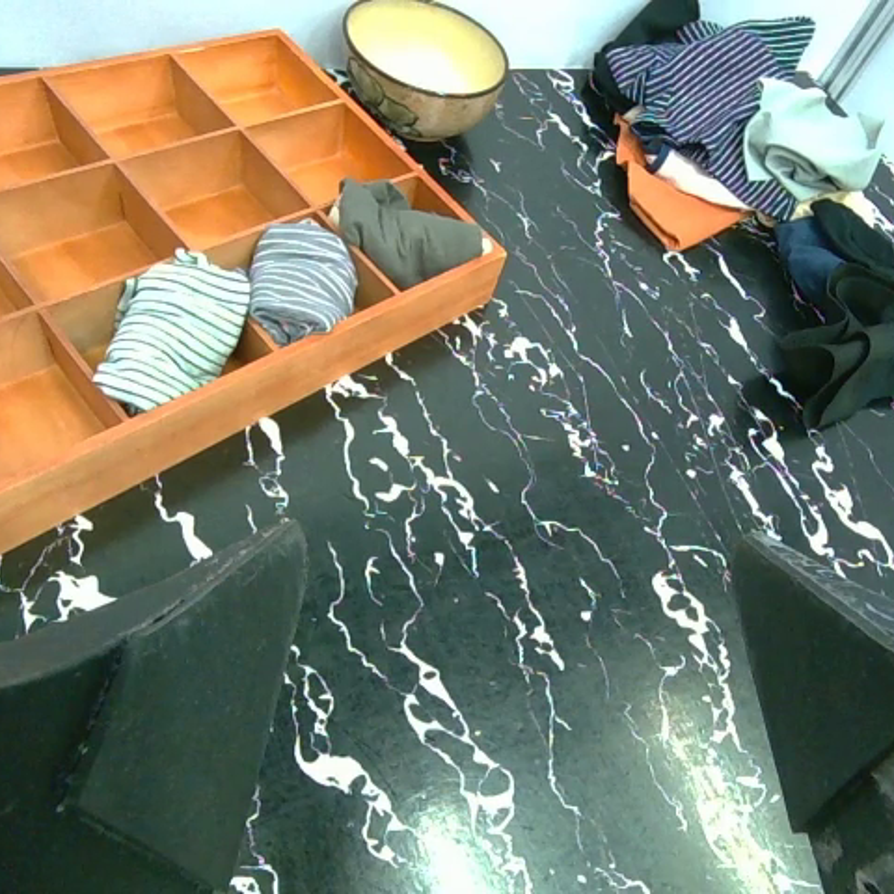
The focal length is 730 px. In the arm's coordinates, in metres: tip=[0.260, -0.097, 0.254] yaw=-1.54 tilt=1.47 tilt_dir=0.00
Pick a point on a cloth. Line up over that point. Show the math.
Cloth: pixel (181, 311)
Where the gripper would land: (377, 769)
Offset right in the picture: about -0.133 m
Offset up in the picture: about 0.199 m
Picture right, in the arm's axes = (cos(yaw), sin(yaw)) = (cos(-1.54), sin(-1.54)) = (0.031, -1.000)
Picture up, in the arm's axes = (-sin(yaw), cos(yaw)) = (1.000, 0.031)
Move = offset right * picture right + offset up * picture up = -0.133 * (0.031, -1.000) + 0.199 * (1.000, 0.031) = (0.195, 0.139) m
Target = tip + move = (0.260, -0.097) + (0.195, 0.139) = (0.455, 0.042) m
Distance to move = sqrt(0.195^2 + 0.139^2) = 0.239 m
Lined up before the move (within 0.02 m)? 0.239 >= 0.02, so no
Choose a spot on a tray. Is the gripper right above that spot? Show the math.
Tray: pixel (77, 172)
Where the gripper would land: (377, 769)
Offset right in the picture: about -0.217 m
Offset up in the picture: about 0.299 m
Picture right, in the arm's axes = (cos(yaw), sin(yaw)) = (cos(-1.54), sin(-1.54)) = (0.031, -1.000)
Picture up, in the arm's axes = (-sin(yaw), cos(yaw)) = (1.000, 0.031)
Move = offset right * picture right + offset up * picture up = -0.217 * (0.031, -1.000) + 0.299 * (1.000, 0.031) = (0.292, 0.226) m
Target = tip + move = (0.260, -0.097) + (0.292, 0.226) = (0.552, 0.129) m
Distance to move = sqrt(0.292^2 + 0.226^2) = 0.369 m
Lined up (within 0.02 m)? 0.369 >= 0.02, so no
